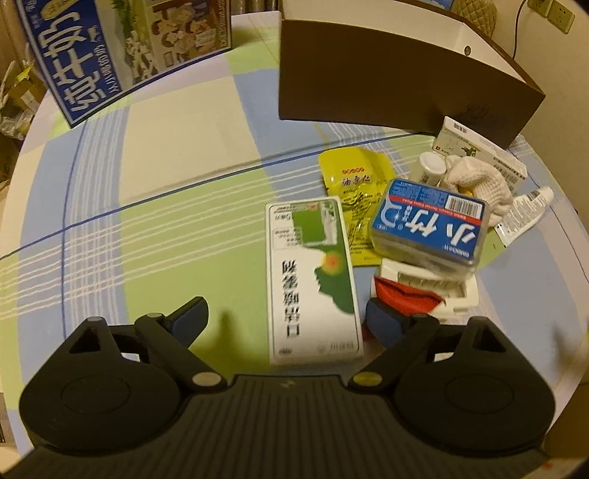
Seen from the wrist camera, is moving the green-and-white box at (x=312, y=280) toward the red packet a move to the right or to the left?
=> right
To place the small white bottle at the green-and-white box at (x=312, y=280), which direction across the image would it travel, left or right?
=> left
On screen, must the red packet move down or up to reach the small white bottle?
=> up
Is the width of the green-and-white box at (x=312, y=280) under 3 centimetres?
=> nope
